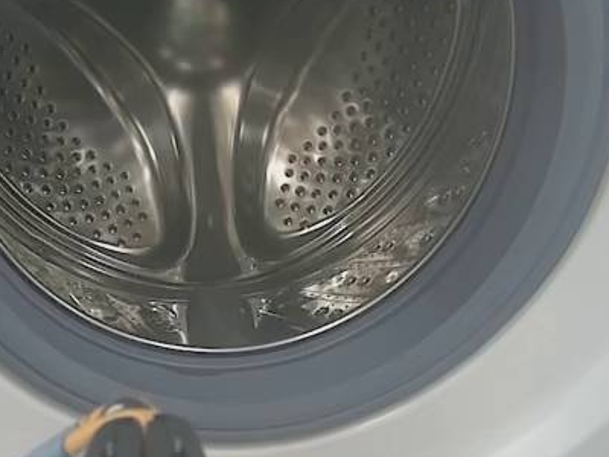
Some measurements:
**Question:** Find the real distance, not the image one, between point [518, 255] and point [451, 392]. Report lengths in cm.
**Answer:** 8.4 cm

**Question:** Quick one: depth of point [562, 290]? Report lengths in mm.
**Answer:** 399 mm

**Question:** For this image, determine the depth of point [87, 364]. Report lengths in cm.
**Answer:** 37.2 cm

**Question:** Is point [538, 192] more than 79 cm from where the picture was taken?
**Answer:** No

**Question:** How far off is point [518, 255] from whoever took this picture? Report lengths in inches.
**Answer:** 15.1 in

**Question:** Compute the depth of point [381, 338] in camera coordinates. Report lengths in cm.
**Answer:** 41.8 cm

